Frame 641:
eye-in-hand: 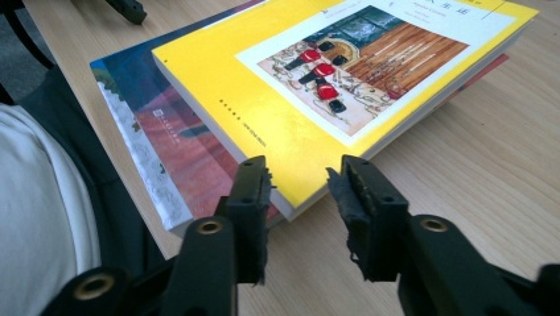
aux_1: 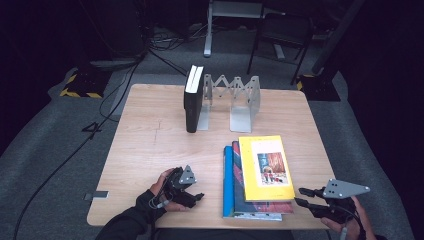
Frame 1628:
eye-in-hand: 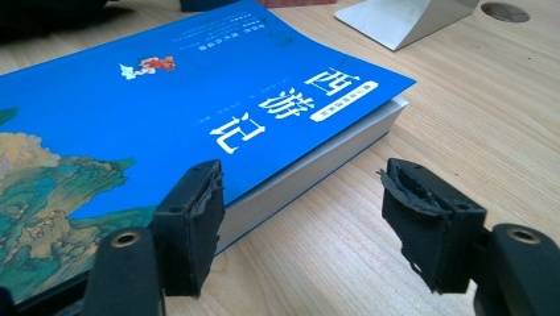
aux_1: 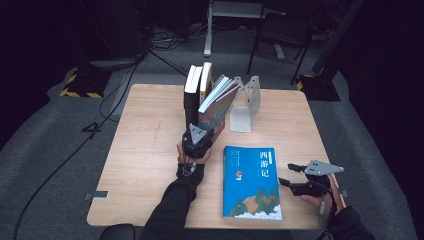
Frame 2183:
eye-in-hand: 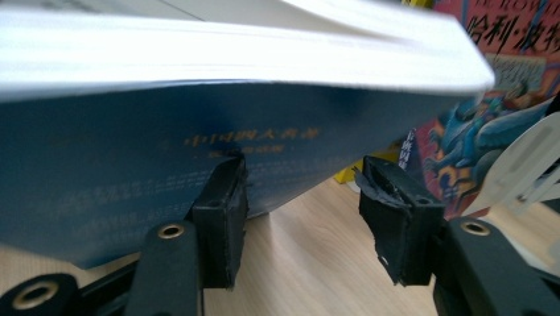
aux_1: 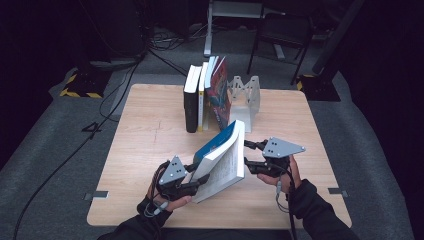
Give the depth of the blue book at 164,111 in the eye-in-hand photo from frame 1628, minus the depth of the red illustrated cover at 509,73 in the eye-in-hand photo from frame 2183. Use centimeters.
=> -10.3cm
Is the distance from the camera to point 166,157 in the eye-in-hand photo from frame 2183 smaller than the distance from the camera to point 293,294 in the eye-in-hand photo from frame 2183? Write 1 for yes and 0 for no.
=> 1
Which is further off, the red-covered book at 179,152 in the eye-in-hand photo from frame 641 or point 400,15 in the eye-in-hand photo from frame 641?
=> point 400,15 in the eye-in-hand photo from frame 641
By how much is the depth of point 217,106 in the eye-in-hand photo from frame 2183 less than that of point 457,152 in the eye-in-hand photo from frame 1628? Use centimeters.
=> 9.7cm
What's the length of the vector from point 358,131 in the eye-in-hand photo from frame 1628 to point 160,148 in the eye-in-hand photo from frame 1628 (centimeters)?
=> around 10.1cm
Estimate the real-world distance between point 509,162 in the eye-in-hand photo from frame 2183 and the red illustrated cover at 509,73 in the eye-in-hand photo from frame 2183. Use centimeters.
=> around 11.4cm
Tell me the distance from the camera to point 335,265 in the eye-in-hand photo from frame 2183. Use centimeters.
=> around 27.1cm
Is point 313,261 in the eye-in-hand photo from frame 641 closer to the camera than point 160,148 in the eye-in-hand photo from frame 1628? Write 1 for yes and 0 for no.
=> 0
